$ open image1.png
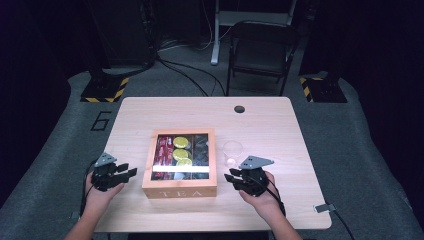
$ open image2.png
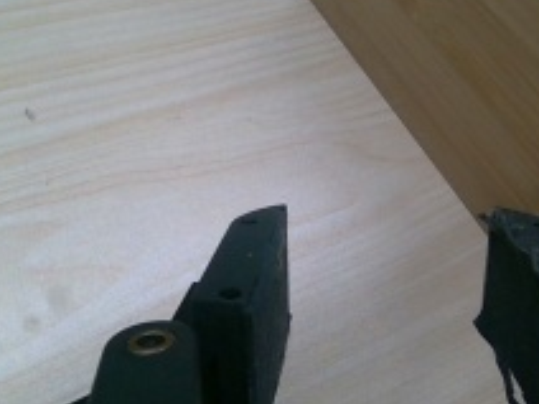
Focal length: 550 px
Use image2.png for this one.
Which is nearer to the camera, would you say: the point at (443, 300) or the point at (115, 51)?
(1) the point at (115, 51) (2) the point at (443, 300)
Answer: 2
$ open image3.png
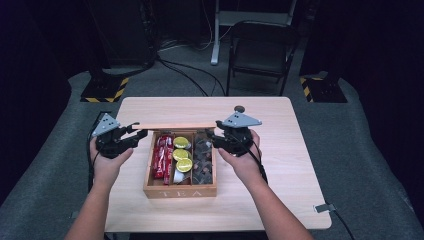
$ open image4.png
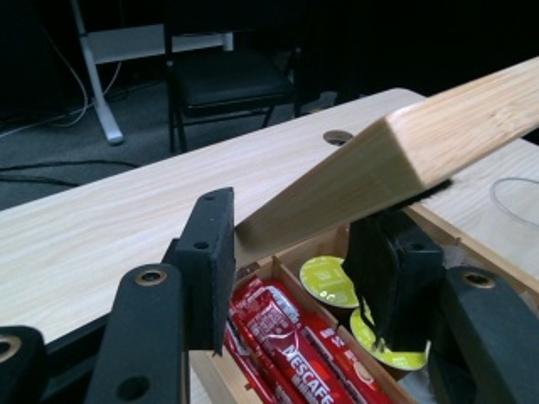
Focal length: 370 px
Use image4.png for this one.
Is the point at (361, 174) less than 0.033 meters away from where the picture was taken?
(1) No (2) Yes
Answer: 1
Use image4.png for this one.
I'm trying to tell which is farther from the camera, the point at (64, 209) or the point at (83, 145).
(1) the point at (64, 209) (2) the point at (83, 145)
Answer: 2
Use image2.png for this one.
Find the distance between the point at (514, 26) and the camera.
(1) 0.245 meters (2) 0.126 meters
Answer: 2
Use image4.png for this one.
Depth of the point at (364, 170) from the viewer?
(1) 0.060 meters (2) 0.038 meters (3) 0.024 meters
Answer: 1
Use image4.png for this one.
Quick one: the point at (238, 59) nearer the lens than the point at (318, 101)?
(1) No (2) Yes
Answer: 2
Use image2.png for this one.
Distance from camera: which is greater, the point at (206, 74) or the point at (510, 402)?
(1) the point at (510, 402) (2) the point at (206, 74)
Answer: 2
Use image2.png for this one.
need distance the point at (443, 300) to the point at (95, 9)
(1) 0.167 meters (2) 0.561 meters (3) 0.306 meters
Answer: 1
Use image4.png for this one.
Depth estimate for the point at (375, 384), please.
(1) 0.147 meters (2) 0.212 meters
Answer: 2
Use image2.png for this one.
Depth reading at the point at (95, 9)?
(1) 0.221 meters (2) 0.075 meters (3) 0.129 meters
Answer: 1
